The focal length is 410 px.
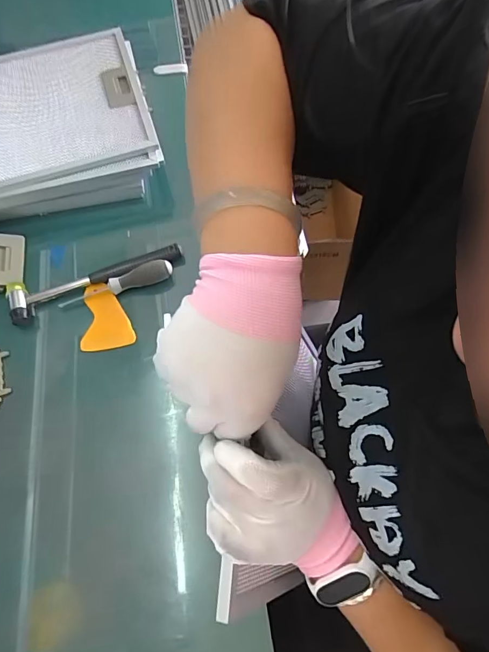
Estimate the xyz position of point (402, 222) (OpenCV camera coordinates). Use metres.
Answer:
(0.108, -0.071, 0.285)

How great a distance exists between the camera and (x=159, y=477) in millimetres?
480

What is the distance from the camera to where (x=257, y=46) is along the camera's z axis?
11.12 inches

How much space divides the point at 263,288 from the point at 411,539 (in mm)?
182

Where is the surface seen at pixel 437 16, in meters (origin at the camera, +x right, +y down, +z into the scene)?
(0.109, -0.175, 0.235)

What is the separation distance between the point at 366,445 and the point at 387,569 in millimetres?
83

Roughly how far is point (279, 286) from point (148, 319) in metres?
0.344

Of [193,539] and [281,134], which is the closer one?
[281,134]

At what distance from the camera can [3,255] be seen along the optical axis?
1.913 feet

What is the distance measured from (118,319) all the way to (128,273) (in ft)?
0.214

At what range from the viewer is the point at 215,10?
1.198 metres

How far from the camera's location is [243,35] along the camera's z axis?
28.8cm

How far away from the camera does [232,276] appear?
0.821 ft

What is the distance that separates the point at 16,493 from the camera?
93.0cm

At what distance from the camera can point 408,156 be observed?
26.2cm

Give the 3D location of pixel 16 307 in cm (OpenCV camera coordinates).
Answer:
(-30.7, -2.5, 54.9)

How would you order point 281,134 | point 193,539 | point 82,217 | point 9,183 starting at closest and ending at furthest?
point 281,134 < point 193,539 < point 9,183 < point 82,217

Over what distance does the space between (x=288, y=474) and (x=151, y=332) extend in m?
0.328

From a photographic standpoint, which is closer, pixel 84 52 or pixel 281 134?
pixel 281 134

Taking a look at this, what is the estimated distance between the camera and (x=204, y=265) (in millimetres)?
267

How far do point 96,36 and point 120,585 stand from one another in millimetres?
787

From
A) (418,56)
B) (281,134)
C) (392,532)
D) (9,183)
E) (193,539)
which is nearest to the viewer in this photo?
(418,56)
